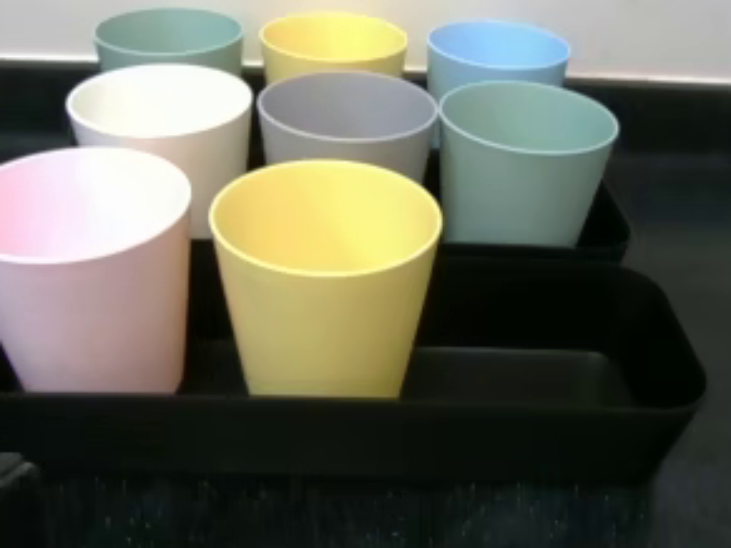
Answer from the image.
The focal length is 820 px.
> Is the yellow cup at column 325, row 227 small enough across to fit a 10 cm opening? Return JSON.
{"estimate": true}
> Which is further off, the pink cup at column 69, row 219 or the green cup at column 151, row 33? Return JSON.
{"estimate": "green cup"}
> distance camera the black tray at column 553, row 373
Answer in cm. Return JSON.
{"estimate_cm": 34.0}
